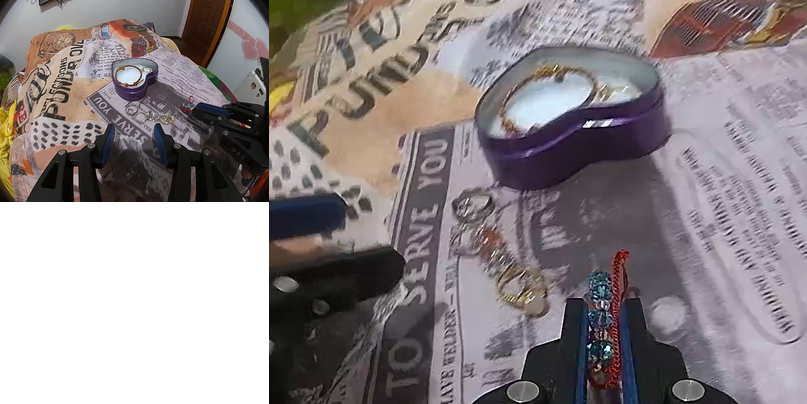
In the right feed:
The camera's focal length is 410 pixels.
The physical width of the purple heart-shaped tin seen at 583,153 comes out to 9.7 cm.
